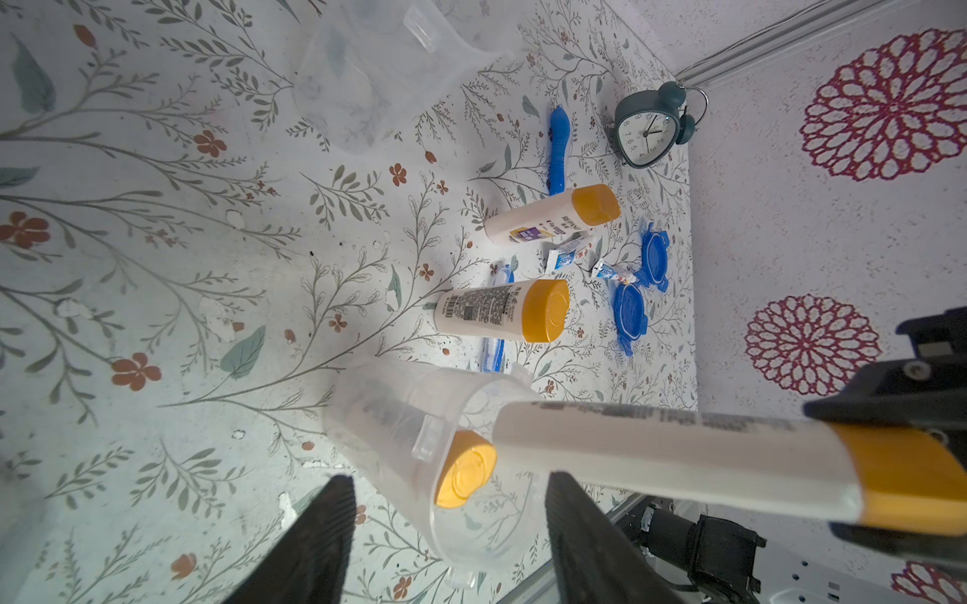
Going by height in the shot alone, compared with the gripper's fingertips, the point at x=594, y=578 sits lower.
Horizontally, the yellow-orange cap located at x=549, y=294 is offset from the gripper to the right.
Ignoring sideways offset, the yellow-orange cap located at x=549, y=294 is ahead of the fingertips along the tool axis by 12.6 cm.
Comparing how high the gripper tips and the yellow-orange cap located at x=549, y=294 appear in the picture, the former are lower.
